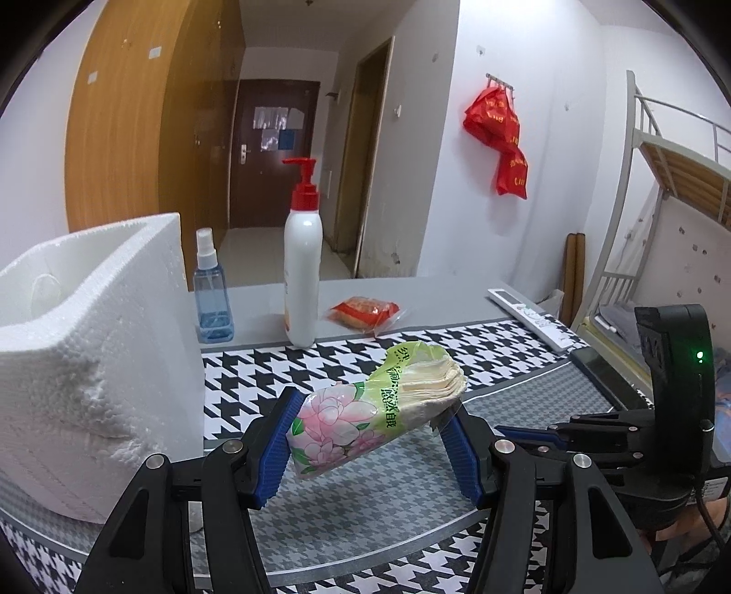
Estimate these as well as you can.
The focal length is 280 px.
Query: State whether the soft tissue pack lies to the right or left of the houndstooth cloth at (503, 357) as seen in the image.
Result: Left
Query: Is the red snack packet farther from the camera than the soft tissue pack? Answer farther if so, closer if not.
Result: Farther
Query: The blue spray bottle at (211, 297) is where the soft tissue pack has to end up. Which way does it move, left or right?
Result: Left
